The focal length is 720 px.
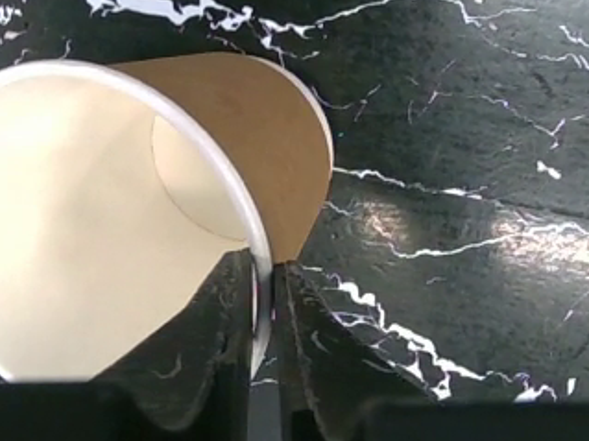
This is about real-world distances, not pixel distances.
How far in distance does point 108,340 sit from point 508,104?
0.138 metres

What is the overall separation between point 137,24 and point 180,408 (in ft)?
0.606

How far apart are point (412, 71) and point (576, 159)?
0.192 ft

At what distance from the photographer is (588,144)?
22.5 centimetres

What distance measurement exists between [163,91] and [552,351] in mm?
174

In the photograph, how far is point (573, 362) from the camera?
250 mm

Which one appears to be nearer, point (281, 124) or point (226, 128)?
point (226, 128)

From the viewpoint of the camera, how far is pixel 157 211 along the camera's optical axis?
233mm

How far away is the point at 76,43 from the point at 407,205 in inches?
4.87

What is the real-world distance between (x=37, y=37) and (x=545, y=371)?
20.8 cm

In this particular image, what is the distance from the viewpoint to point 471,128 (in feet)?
0.749

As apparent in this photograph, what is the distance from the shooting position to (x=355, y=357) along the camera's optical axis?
0.094 meters

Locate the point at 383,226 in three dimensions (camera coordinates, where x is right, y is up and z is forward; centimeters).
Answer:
(3.0, -0.2, 24.4)

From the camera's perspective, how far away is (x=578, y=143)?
225mm

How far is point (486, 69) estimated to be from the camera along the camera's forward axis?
0.222 metres

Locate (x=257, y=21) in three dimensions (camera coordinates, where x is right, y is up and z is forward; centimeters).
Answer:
(-1.2, 6.4, 22.7)

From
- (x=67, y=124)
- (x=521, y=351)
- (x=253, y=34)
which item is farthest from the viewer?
(x=521, y=351)

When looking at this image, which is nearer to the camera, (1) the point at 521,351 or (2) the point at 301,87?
(2) the point at 301,87

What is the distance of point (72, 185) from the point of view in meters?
0.196

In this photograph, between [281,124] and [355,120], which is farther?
[355,120]

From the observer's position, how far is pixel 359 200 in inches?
9.52

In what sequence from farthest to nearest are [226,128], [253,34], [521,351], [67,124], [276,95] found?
[521,351] > [253,34] > [276,95] > [67,124] > [226,128]

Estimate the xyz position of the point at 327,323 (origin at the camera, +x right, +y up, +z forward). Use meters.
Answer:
(0.005, -0.015, 0.107)
